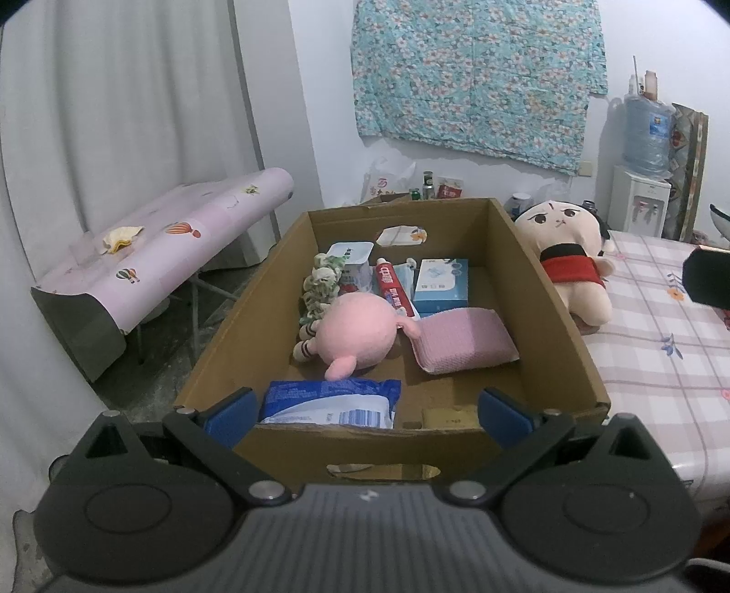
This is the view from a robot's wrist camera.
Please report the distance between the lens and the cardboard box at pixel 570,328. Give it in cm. roughly 20.8 centimetres
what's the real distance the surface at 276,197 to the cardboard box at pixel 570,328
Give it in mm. roughly 933 millimetres
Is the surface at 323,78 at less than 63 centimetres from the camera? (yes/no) no
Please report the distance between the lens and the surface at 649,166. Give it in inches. roughly 44.5 inches
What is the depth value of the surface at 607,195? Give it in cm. roughly 145.0 centimetres
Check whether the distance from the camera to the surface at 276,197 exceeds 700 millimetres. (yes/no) yes
